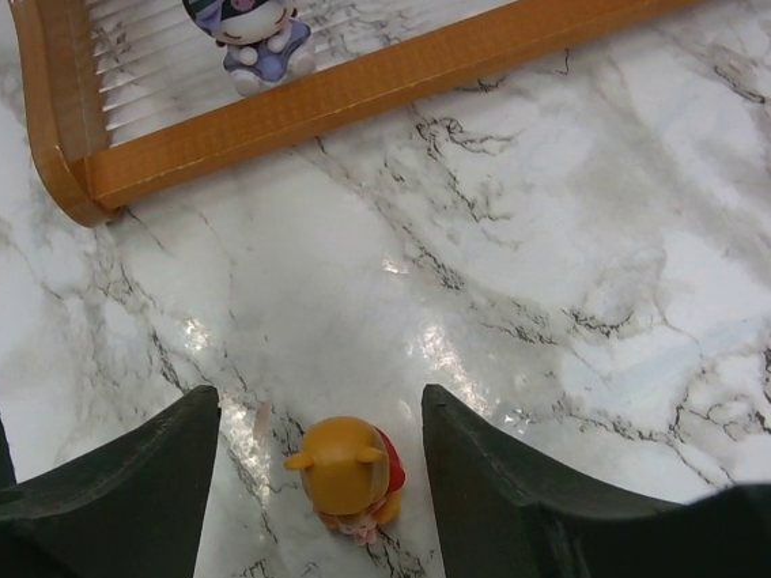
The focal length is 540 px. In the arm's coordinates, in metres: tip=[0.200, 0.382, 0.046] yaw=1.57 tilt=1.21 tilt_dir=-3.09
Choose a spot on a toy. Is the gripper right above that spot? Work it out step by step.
Toy: at (350, 465)
Spot straight below the gripper: (335, 419)
Gap right in the image ≈ 0.011 m
Gap up in the image ≈ -0.020 m
Image right, in the arm's axes = (cos(yaw), sin(yaw)) = (cos(1.57), sin(1.57)) = (0.001, 1.000)
Image up, in the arm's axes = (-sin(yaw), cos(yaw)) = (-1.000, 0.001)
Move = gap right · image right + gap up · image up = 0.011 · (0.001, 1.000) + (-0.020) · (-1.000, 0.001) = (0.020, 0.011) m
Goal = tip + move = (0.200, 0.382) + (0.020, 0.011) = (0.220, 0.393) m
Distance to move = √(0.020² + 0.011²) = 0.023 m
Lined up (within 0.02 m)? 0.023 ≥ 0.02, so no
